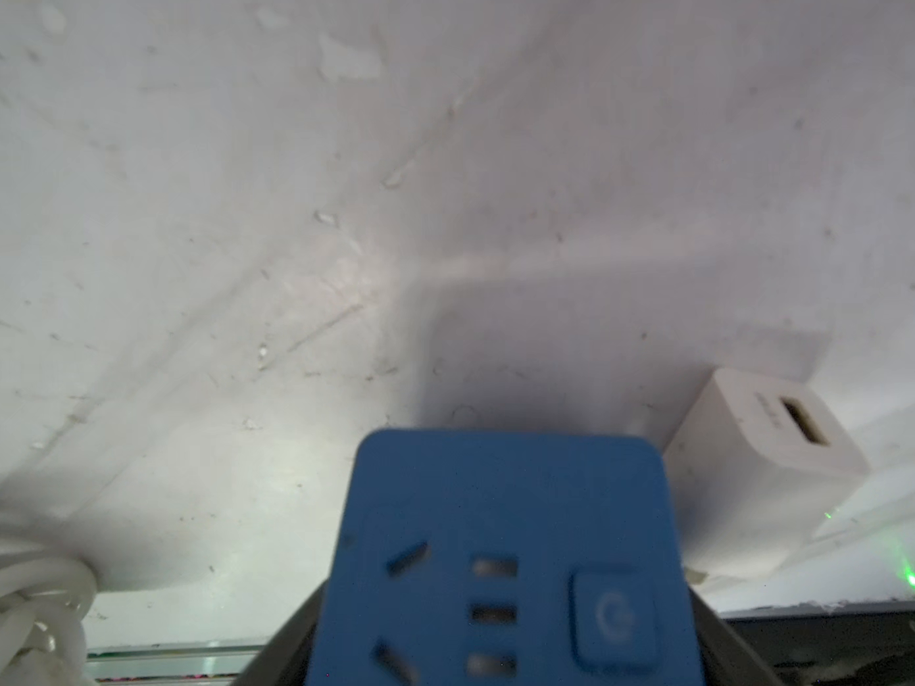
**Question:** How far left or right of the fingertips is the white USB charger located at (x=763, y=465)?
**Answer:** 4.8 cm right

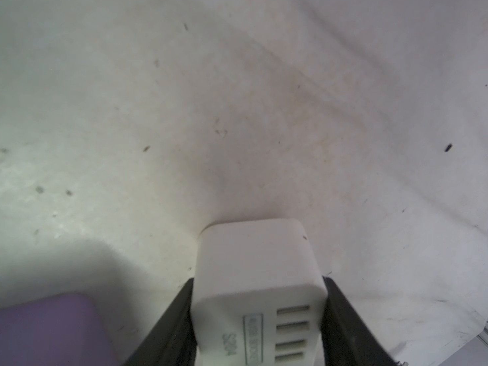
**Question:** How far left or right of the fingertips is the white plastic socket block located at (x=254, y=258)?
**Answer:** 0.3 cm left

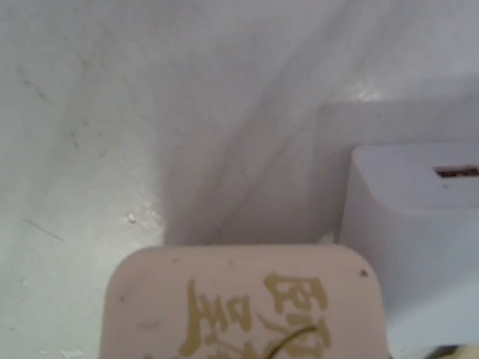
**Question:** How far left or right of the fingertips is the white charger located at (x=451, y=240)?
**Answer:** 4.8 cm right

